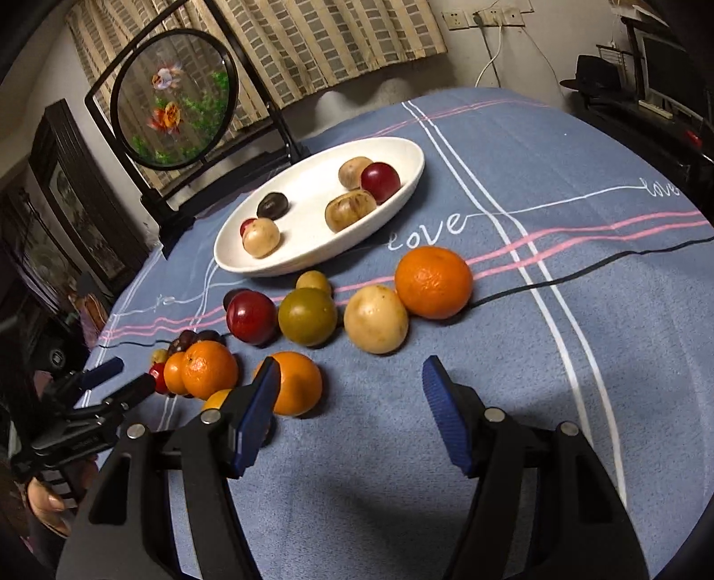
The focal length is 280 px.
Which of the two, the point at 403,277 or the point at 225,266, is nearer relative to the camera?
the point at 403,277

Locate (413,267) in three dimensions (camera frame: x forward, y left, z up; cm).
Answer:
(14.5, -3.0, 1.2)

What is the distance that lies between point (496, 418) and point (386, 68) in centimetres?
111.4

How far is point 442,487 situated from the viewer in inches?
3.73

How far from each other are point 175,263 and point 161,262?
0.10m

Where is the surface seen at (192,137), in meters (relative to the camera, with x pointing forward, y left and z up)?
(0.394, 0.309, 0.290)

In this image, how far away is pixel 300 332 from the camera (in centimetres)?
16.6

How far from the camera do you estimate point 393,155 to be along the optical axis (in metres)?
0.30

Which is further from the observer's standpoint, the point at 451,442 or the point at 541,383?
the point at 541,383

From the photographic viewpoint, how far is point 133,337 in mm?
312

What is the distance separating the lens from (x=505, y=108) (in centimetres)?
30.3

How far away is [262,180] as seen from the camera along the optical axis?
1.686ft

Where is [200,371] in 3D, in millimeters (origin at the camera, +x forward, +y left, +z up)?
(162, 108, -57)

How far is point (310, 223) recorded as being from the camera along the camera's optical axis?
288 mm

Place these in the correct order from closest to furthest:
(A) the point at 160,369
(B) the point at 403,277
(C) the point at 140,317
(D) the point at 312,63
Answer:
(B) the point at 403,277, (A) the point at 160,369, (C) the point at 140,317, (D) the point at 312,63

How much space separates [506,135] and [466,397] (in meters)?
0.31

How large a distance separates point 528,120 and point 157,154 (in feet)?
2.12

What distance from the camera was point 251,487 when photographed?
12.3 centimetres

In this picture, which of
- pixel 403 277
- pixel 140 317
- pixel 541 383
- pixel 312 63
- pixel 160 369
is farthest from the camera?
pixel 312 63

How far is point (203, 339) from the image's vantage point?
20.2 centimetres

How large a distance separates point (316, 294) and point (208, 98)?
45.1cm

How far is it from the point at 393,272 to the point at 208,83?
0.47 metres

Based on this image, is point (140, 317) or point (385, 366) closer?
point (385, 366)
